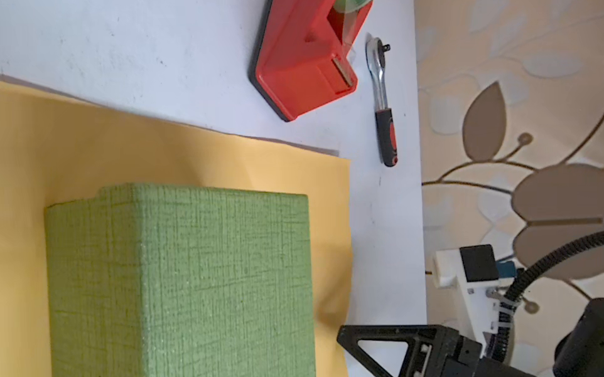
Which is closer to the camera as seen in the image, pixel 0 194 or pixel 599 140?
pixel 0 194

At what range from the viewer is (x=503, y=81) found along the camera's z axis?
2.479ft

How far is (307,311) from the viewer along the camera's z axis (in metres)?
0.245

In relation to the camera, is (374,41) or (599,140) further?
(599,140)

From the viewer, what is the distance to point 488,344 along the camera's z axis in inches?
15.58

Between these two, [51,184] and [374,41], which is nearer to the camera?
[51,184]

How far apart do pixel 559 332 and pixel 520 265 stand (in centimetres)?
10.0

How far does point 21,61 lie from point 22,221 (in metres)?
0.073

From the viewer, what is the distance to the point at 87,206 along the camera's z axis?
15.9 cm

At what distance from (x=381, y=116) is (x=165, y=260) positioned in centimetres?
45.6

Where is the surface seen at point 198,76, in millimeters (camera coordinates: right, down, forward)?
(-74, -73, 296)

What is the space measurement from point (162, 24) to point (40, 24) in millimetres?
88

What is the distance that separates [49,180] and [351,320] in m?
0.370

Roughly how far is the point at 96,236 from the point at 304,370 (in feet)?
0.457

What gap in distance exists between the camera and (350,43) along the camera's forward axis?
384mm

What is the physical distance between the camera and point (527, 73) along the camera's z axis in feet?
2.434

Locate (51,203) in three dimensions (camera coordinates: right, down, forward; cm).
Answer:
(-12.4, 0.6, 18.8)

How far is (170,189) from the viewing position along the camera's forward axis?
0.522 ft

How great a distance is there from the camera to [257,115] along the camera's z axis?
35.5 cm

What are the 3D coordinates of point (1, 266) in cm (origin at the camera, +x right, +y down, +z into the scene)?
(-13.6, 3.2, 16.3)

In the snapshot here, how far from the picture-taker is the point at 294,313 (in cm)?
23.3

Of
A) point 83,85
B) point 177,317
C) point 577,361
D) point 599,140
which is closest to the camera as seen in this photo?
point 177,317

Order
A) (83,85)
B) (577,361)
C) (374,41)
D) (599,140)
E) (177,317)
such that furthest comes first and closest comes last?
(599,140) > (374,41) > (577,361) > (83,85) > (177,317)
